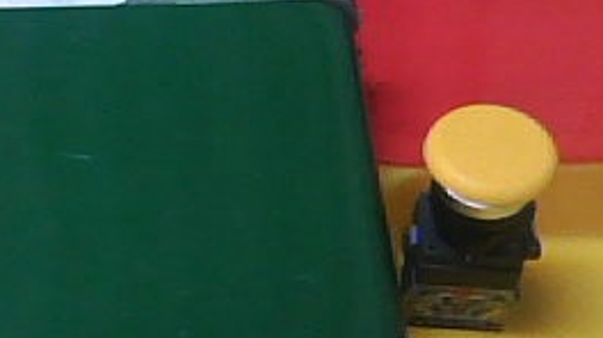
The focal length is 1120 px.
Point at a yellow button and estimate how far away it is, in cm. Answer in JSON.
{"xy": [487, 154], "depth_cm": 32.7}
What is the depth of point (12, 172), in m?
0.339
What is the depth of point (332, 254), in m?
0.316
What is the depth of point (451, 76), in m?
0.460
